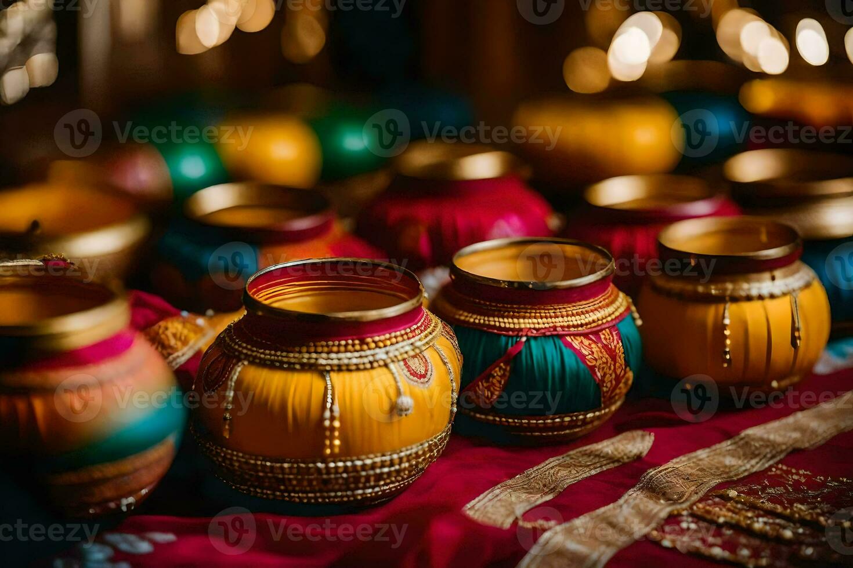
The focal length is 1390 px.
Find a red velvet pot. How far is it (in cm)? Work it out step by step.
Pixel: (452, 204)
Edges: (358, 223), (537, 194)
Span in the image = √((537 - 358)² + (223 - 194)²) = 181 px
Actual span ≈ 12.7 cm
Distance = focal length · actual span / span in the image = 1390 · 12.7 / 181 = 97.5 cm
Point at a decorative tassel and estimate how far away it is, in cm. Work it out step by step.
Pixel: (331, 419)
Edges: (326, 370), (333, 453)
Span in the image = √((333 - 326)² + (453 - 370)²) = 83 px
Actual span ≈ 4.3 cm
Distance = focal length · actual span / span in the image = 1390 · 4.3 / 83 = 72.0 cm
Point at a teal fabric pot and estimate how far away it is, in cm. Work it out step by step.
Pixel: (538, 341)
Edges: (509, 240), (567, 437)
Span in the image = √((567 - 509)² + (437 - 240)²) = 205 px
Actual span ≈ 12.3 cm
Distance = focal length · actual span / span in the image = 1390 · 12.3 / 205 = 83.4 cm
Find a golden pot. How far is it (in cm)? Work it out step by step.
Pixel: (329, 384)
Edges: (212, 458), (437, 317)
Span in the image = √((437 - 212)² + (458 - 317)²) = 266 px
Actual span ≈ 14.0 cm
Distance = focal length · actual span / span in the image = 1390 · 14.0 / 266 = 73.2 cm
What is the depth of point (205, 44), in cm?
131.0
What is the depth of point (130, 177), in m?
0.945
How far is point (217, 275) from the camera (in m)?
0.851
